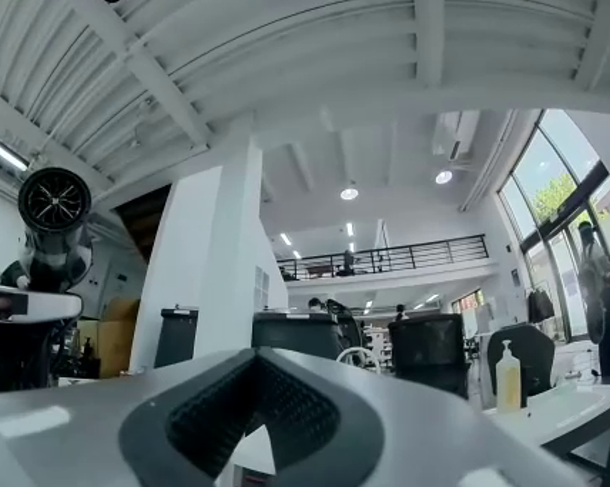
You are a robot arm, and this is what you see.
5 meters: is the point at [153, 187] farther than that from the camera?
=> No.
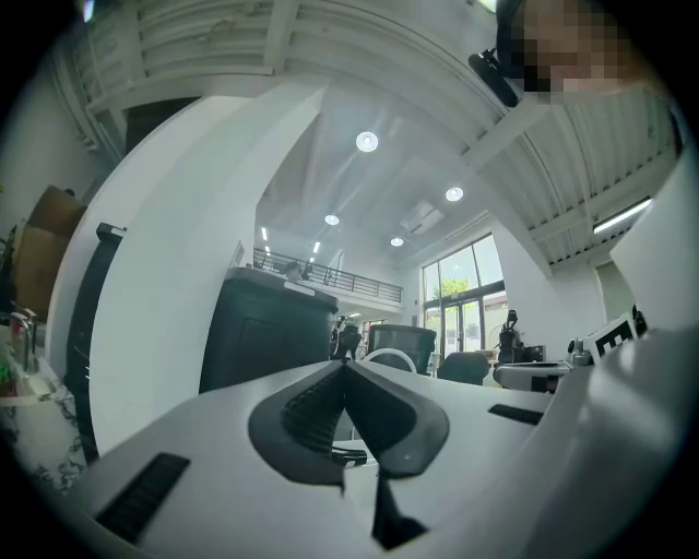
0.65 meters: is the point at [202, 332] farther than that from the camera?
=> No.
